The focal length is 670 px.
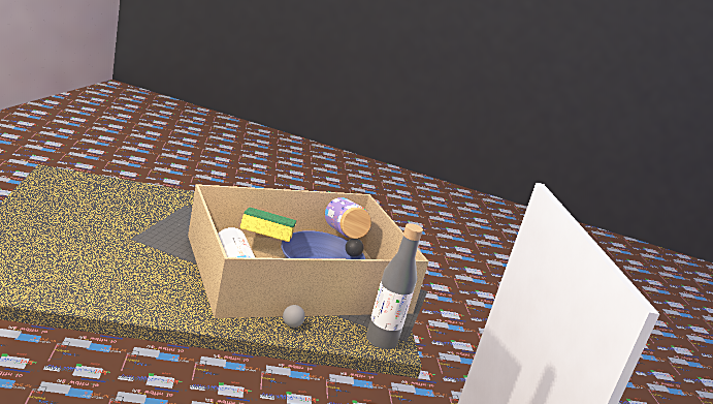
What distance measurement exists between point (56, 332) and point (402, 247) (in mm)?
1682

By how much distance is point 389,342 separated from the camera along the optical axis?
1208mm

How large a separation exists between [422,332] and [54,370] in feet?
4.773

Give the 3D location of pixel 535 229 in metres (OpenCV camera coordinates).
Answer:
(0.442, 0.069, 1.673)

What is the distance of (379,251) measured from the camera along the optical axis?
148.1cm

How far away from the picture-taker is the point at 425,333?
2893 millimetres

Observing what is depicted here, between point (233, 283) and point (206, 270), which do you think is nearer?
point (233, 283)

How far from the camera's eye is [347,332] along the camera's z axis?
123.4cm

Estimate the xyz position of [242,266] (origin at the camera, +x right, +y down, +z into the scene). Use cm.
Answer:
(-19.5, 11.0, 115.0)

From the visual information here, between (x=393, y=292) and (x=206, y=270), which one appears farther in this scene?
(x=206, y=270)

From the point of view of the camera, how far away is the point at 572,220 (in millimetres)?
1515

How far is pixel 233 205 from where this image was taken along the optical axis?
1.425 m

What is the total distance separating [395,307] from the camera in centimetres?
117.8

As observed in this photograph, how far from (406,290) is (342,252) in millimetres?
317

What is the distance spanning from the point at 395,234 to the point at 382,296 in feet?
0.836

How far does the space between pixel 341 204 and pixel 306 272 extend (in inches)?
10.82

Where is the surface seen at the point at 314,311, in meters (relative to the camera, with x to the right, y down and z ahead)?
(-0.079, 0.203, 1.252)

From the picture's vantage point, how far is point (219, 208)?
141.6 centimetres

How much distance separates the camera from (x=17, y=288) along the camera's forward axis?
1.122 metres

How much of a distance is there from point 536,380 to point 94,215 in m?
1.038
